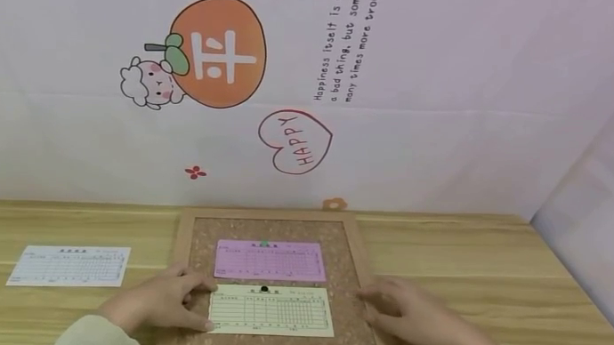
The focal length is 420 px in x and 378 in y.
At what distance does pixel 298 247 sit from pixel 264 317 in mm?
151

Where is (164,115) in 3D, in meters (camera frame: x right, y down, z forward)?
(-0.207, -0.092, 0.597)

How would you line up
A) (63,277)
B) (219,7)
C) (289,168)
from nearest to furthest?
(219,7) < (63,277) < (289,168)

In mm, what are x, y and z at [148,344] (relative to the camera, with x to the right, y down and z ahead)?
(-192, 235, 483)

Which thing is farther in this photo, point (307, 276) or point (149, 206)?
point (149, 206)

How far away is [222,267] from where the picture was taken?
60.4cm

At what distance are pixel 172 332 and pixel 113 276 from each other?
0.149 metres

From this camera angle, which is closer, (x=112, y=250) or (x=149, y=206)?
(x=112, y=250)

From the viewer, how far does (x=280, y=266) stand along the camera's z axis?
62.4 cm

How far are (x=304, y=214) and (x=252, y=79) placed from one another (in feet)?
0.938

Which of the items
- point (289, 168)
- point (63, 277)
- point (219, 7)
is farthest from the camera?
point (289, 168)

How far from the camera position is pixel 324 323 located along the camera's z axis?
55.0cm

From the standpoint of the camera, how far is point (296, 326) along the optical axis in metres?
0.539

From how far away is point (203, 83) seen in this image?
566 millimetres

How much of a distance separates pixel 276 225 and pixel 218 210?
10.8cm

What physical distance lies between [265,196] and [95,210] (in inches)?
11.94

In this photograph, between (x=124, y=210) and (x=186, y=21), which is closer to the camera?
(x=186, y=21)

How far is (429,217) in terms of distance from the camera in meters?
0.790

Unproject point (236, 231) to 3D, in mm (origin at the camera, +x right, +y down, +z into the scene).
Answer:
(-115, 108, 680)

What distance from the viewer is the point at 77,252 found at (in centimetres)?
60.8

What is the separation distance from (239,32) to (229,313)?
15.71 inches

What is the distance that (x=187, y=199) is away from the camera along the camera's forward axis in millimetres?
728

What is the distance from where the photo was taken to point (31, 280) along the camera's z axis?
21.66 inches
